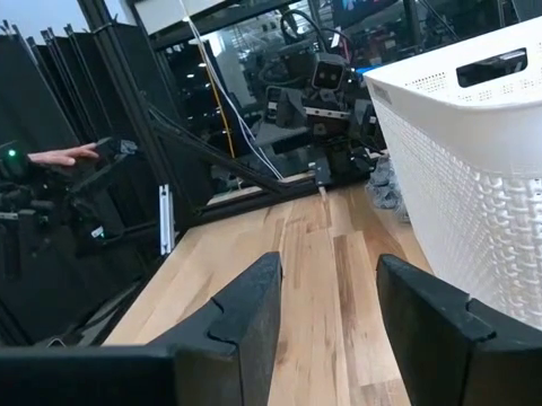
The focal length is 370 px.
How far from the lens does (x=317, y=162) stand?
0.866 metres

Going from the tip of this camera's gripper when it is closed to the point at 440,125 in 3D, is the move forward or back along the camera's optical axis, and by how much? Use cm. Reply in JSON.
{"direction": "forward", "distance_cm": 4.1}

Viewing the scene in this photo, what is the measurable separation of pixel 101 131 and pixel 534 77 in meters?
2.580

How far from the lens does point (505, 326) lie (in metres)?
0.060

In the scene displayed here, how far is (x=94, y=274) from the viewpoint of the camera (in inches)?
100.86

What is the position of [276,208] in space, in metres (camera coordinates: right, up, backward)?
(0.013, -0.011, -0.766)

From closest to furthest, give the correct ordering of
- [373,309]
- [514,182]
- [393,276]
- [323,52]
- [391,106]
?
[393,276]
[514,182]
[391,106]
[373,309]
[323,52]

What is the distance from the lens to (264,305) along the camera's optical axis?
0.258 ft

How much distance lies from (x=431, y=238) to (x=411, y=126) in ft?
0.421

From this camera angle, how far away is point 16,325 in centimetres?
218.2

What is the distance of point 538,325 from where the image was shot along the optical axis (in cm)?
13.3

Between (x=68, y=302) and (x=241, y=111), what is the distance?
203.3cm

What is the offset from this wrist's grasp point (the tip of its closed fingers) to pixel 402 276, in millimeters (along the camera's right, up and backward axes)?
(12, 1, 24)

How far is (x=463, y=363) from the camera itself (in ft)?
0.191

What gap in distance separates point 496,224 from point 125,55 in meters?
0.765

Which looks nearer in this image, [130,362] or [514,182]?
[130,362]

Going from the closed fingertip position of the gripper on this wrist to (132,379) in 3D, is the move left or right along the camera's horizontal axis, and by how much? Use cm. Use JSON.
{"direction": "left", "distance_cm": 3.2}

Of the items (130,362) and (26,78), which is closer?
(130,362)

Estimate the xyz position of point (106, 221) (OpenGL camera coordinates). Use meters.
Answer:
(-0.397, -0.045, -0.918)

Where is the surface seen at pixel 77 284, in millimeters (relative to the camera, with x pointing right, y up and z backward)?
(-1255, -534, -2465)

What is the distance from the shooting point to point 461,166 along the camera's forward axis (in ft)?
0.467

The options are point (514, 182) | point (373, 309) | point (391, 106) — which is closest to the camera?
point (514, 182)

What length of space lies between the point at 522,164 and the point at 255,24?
357.9 centimetres

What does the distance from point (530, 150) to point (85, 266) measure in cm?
278.4

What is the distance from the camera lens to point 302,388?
1.013 feet

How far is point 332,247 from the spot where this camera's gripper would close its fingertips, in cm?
42.1

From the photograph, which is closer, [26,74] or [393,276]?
[393,276]
